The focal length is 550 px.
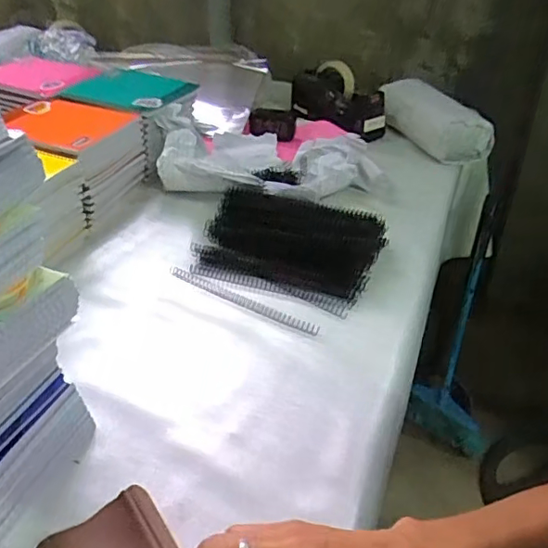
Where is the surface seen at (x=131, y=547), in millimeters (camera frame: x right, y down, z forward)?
(-106, 203, 406)

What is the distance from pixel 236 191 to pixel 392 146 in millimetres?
379

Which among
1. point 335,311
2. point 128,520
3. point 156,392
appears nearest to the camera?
point 128,520

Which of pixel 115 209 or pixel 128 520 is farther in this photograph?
pixel 115 209

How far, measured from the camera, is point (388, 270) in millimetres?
734

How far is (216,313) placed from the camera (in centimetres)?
65.7

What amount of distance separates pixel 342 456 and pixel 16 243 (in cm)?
33.2

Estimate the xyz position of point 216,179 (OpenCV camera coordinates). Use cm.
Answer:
(-8.4, -13.9, 80.1)

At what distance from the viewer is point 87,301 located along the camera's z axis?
0.677 meters

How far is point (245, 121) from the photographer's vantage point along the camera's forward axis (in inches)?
42.81

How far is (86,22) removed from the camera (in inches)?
71.71

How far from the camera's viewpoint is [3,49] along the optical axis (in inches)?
51.92

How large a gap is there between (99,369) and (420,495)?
3.783ft

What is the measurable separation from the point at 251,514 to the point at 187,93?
76.5 cm

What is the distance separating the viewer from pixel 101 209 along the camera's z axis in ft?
2.676

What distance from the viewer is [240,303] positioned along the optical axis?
0.679 meters

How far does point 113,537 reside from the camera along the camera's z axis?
41.4 cm

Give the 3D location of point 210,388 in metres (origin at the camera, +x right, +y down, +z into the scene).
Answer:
(-0.066, 0.118, 0.566)

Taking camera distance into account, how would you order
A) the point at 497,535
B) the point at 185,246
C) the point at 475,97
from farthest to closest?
the point at 475,97, the point at 185,246, the point at 497,535

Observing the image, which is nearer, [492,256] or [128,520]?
[128,520]

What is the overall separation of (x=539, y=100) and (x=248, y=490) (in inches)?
44.47

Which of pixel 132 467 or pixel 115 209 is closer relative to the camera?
pixel 132 467

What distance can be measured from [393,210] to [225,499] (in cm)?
55.0
